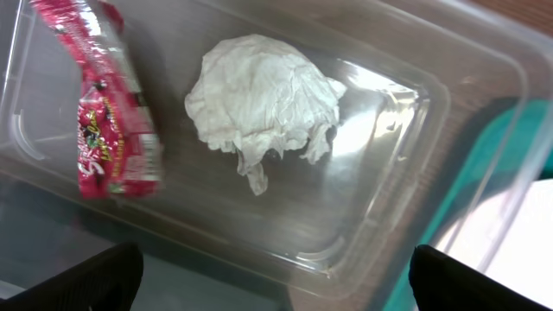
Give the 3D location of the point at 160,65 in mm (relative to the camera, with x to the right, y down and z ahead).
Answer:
(-87, -68, 207)

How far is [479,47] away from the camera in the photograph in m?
0.199

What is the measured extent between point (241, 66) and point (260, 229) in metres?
0.128

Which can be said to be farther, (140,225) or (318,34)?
(140,225)

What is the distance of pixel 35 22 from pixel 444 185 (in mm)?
328

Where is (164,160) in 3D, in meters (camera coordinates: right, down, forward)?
(-0.088, 0.003, 0.220)

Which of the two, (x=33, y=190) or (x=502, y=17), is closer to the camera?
(x=502, y=17)

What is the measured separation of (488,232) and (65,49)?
13.75 inches

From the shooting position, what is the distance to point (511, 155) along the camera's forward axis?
0.204m

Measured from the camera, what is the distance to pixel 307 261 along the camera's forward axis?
229mm

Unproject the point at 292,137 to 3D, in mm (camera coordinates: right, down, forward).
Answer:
(10, -12, 185)

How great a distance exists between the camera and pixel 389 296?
23.0 centimetres

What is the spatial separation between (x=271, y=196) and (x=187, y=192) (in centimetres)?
6.7

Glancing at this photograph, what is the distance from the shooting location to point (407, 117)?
0.206 m

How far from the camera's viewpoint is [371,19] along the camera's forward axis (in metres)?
0.196

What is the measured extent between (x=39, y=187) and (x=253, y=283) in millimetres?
190

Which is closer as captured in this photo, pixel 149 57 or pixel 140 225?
pixel 149 57

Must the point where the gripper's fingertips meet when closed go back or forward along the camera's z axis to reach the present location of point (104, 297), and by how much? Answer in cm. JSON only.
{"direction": "back", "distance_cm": 1.7}

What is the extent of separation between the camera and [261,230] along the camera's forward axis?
228 millimetres

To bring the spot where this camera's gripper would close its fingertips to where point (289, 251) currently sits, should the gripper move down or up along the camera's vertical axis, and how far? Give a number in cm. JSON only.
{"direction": "down", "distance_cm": 4.4}

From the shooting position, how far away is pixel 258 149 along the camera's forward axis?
176 mm

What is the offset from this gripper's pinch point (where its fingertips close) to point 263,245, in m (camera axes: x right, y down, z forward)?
(-0.011, 0.040, 0.135)

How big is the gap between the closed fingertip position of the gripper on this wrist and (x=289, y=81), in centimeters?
10.6

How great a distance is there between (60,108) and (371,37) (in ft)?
0.779

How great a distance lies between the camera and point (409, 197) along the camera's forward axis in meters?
0.220
